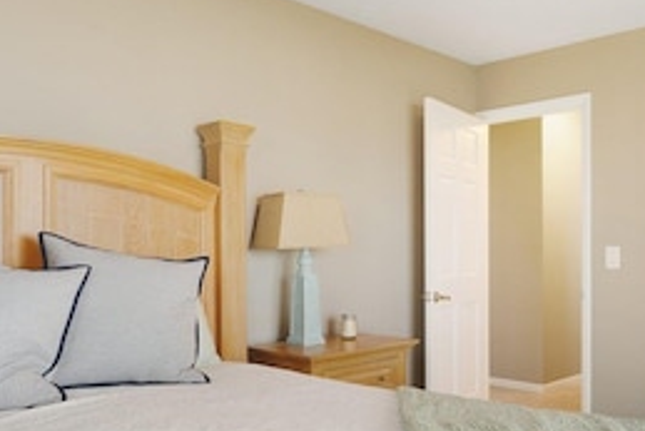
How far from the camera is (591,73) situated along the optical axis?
155 inches

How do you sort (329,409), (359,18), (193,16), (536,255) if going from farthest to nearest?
(536,255) > (359,18) > (193,16) > (329,409)

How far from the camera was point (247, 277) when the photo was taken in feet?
11.1

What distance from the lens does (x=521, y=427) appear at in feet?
4.92

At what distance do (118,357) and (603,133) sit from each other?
9.54 feet

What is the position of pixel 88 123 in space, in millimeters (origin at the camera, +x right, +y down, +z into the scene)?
(-885, -350, 2935)

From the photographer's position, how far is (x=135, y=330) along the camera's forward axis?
2297mm

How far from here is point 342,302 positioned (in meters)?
3.77

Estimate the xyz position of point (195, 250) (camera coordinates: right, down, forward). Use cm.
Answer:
(-51, 16, 304)

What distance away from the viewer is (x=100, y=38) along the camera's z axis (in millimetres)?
2987

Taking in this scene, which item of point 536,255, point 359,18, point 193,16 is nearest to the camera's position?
point 193,16

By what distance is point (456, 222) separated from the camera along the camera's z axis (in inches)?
164

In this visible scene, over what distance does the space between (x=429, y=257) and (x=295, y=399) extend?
2150 mm

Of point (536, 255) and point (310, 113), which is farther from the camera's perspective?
point (536, 255)

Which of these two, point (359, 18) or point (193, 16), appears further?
point (359, 18)

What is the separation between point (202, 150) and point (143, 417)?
1.66 metres

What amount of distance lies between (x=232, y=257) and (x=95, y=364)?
97 cm

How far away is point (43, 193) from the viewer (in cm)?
266

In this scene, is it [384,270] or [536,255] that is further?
[536,255]

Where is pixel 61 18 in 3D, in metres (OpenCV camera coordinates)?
(-0.96, -0.74, 2.89)

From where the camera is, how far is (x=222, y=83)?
3.34m

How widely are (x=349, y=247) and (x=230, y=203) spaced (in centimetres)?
92

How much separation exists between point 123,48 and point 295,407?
1832mm
